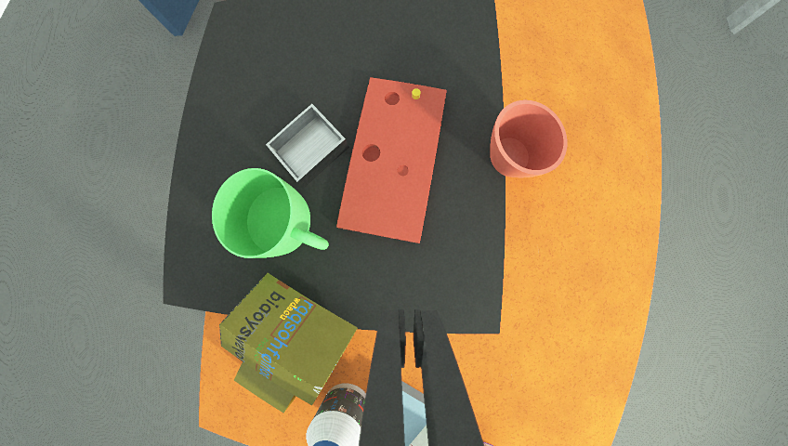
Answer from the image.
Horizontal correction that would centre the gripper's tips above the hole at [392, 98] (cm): 20.6
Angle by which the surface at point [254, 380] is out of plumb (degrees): 90
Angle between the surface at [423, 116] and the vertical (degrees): 90
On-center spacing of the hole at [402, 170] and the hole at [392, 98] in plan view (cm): 8.6
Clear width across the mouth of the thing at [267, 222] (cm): 8.2
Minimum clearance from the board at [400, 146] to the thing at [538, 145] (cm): 5.7
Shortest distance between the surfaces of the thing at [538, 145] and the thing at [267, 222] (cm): 18.7
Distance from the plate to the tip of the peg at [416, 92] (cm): 0.9
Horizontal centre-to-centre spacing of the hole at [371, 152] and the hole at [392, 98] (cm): 6.9
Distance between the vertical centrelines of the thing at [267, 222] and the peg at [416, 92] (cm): 21.2
